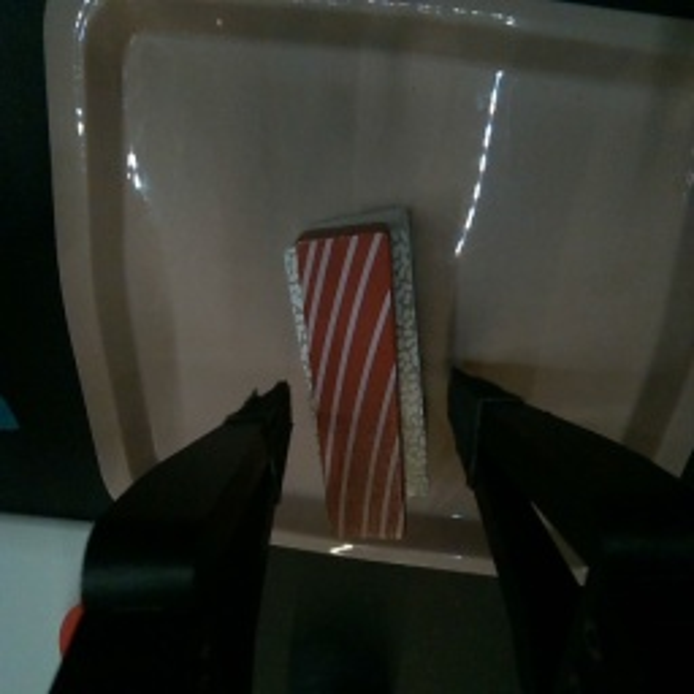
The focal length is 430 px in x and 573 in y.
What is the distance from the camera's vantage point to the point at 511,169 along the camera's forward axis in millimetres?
124

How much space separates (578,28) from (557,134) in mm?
20

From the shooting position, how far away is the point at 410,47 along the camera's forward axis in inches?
4.57

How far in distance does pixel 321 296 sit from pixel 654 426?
0.119 metres

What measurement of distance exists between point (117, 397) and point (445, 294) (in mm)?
119

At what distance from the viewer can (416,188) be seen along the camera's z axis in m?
0.128

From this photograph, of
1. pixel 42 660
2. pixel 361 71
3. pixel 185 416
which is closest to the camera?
pixel 361 71

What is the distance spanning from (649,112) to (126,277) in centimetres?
16.4

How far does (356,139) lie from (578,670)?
110mm

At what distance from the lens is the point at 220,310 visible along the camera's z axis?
0.145 metres

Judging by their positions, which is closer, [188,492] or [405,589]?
[188,492]

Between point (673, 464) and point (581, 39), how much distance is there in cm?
11.1

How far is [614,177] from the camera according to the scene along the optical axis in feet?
0.400

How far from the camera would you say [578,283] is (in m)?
0.132

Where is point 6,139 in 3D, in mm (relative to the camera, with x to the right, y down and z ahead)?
(-110, -49, 135)

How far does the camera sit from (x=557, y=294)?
5.26 inches

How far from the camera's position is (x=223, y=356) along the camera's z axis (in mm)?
150

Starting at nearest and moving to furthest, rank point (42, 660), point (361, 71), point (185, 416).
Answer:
point (361, 71) → point (185, 416) → point (42, 660)

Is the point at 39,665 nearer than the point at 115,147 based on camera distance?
No

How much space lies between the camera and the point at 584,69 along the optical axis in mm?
114

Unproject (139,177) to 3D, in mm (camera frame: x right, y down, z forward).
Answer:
(-66, -39, 133)

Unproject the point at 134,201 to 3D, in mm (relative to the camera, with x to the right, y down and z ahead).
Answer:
(-69, -34, 136)

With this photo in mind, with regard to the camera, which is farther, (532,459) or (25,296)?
(25,296)
